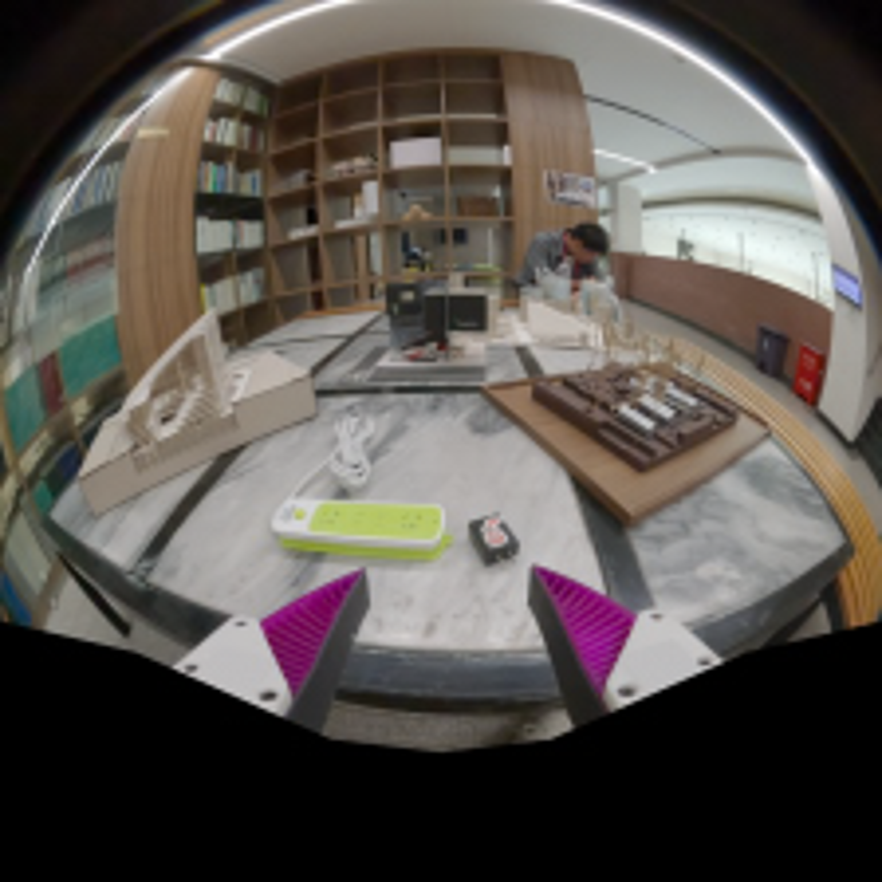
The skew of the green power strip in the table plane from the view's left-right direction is 3°.
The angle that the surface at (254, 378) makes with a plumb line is 88°.
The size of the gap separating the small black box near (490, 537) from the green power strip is 27 mm.
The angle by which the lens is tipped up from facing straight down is 59°.
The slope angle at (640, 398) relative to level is 10°.
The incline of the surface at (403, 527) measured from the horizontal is 1°.
